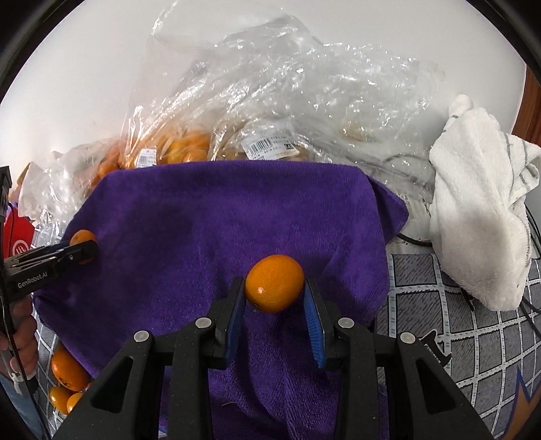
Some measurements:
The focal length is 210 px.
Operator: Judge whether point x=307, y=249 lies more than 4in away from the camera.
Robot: yes
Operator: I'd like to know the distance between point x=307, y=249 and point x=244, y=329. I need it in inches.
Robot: 2.9in
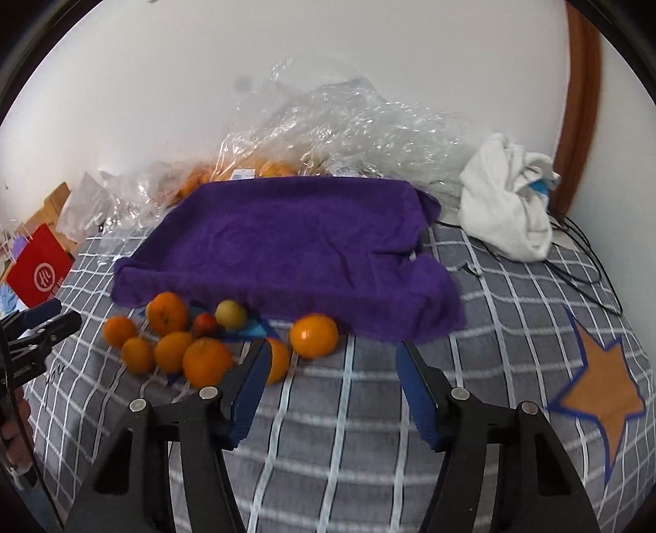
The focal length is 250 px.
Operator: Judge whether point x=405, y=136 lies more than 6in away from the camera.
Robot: yes
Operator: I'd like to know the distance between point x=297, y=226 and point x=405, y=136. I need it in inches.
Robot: 9.3in
